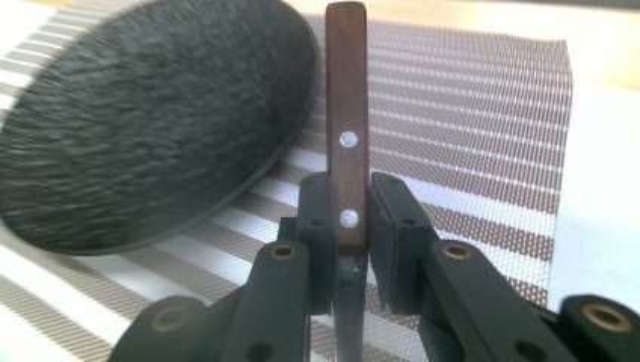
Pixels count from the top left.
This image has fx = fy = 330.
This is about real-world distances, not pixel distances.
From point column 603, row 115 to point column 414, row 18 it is 144 millimeters.
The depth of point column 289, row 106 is 175 millimeters.
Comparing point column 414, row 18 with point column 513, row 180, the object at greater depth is point column 414, row 18.
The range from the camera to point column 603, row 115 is 161 millimeters.
